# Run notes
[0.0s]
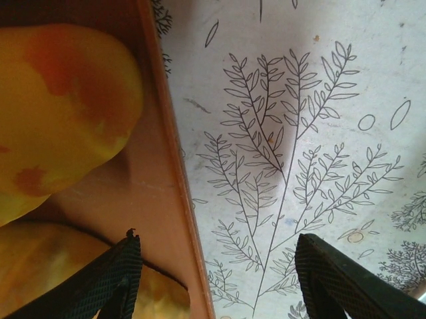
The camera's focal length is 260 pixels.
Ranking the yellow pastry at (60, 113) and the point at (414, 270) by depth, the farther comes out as the point at (414, 270).
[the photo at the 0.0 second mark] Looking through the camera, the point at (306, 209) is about 11.8 centimeters away.
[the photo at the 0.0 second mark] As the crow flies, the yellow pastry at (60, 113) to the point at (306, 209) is 10.3 centimeters.
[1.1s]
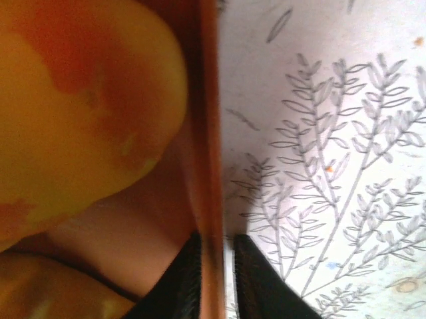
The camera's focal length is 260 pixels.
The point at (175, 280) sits 6.2 centimeters from the camera.
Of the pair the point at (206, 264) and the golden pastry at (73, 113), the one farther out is the point at (206, 264).
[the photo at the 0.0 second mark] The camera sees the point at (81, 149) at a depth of 6.9 centimeters.
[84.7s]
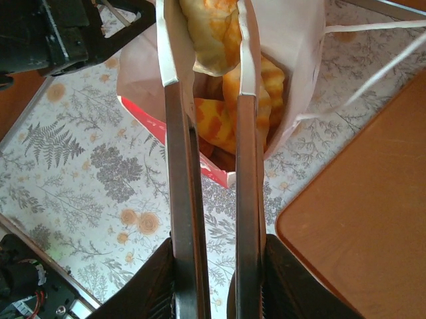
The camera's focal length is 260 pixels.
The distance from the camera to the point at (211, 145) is 37.3 centimeters.
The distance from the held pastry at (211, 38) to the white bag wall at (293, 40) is 24.6 centimeters.
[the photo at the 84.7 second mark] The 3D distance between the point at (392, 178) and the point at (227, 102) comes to 28.7 centimeters.
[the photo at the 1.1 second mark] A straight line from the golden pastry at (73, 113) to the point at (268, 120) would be 4.8 centimeters long.
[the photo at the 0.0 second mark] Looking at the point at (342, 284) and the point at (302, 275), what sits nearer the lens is the point at (342, 284).
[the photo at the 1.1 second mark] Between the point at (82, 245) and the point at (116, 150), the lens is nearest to the point at (116, 150).
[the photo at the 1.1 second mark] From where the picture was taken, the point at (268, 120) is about 7.1 centimeters away.
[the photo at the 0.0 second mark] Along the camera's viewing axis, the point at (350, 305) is 6.0 centimeters out.
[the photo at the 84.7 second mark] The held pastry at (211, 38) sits 12.1 centimeters from the camera.
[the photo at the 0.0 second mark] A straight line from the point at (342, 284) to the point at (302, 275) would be 2.9 centimeters long.
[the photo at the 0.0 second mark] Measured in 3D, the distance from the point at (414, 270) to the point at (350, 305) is 10.9 centimeters.
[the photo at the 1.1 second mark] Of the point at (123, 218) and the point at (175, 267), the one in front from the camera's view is the point at (175, 267).
